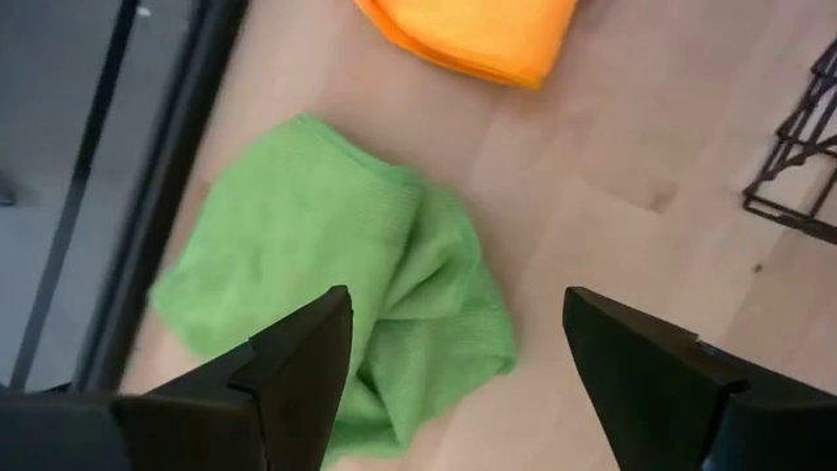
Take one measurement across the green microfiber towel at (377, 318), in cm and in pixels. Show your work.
Physical size: about 16.9 cm
Opposite edges: (216, 184), (466, 392)
Size in pixels = sqrt((466 - 216)^2 + (392 - 184)^2) = 325 px
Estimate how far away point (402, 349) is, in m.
0.198
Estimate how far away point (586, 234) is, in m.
0.204
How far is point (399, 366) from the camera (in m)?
0.200
